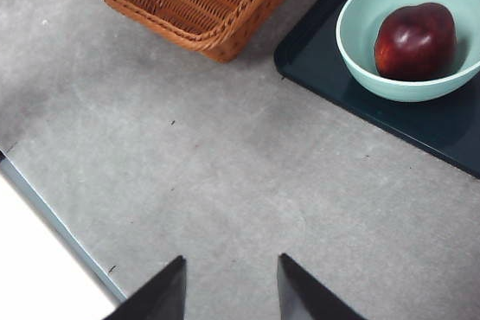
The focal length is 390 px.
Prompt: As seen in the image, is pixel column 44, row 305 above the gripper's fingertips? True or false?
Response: false

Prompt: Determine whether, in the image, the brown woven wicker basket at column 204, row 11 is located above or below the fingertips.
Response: above

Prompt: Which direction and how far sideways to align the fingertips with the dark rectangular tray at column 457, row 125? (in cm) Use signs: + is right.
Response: 18.2

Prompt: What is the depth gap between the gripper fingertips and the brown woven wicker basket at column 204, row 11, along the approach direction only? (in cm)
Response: 38.0

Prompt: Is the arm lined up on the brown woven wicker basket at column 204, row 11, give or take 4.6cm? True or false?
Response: false

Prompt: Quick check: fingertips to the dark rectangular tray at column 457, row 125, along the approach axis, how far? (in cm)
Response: 20.3

